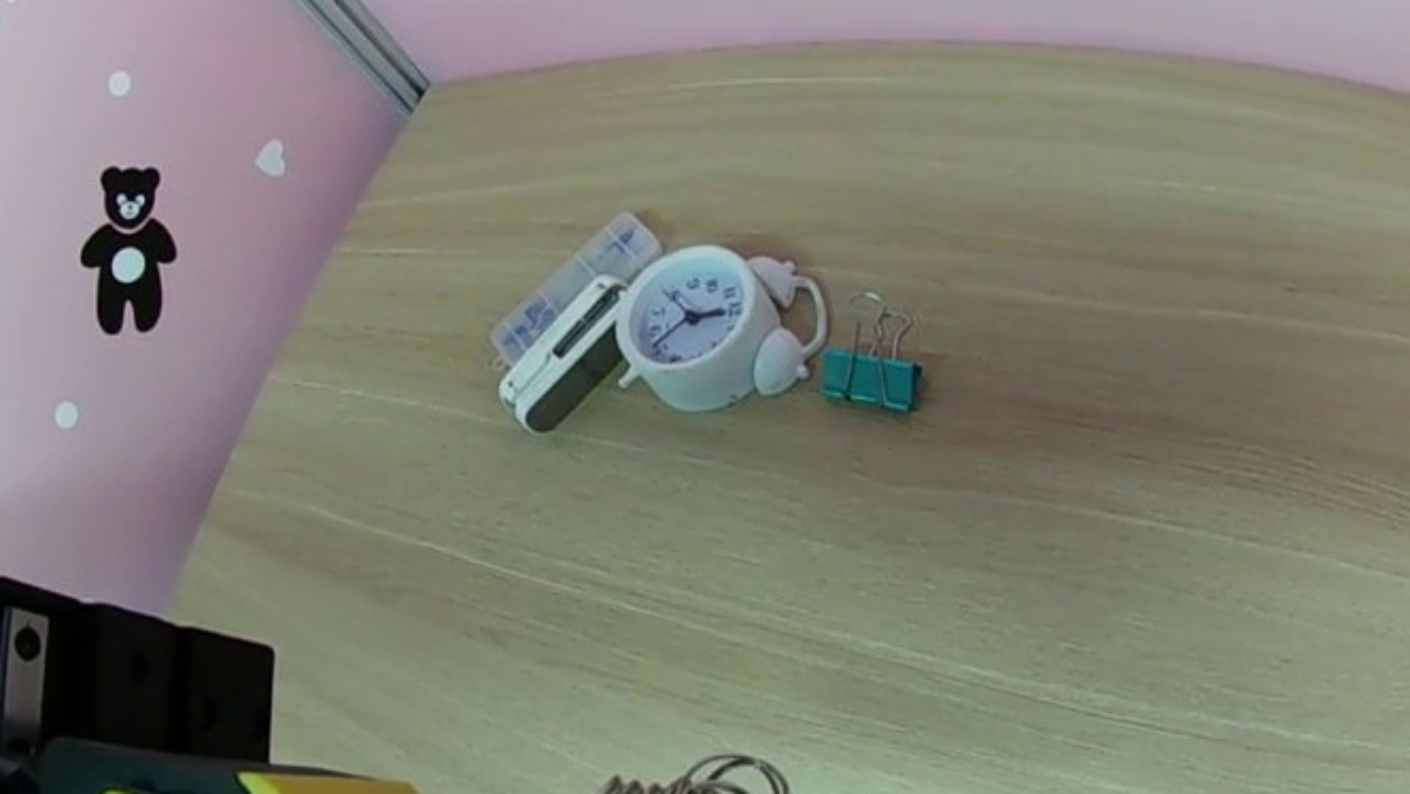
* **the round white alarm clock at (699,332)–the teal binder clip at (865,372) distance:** 3.8 in
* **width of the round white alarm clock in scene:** 4.7 in
